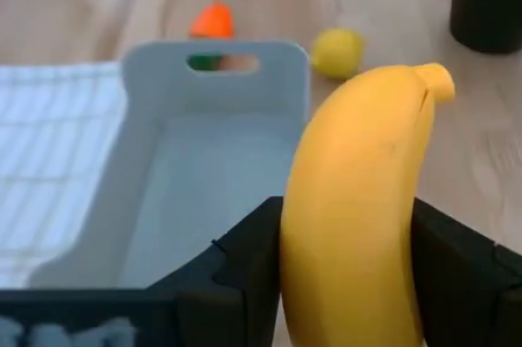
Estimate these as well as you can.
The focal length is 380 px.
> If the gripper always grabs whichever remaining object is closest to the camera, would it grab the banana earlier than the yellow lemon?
yes
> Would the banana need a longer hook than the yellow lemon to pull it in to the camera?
no
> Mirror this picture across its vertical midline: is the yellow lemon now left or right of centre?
left
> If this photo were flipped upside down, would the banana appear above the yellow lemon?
yes
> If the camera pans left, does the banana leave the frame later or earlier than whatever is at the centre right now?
earlier
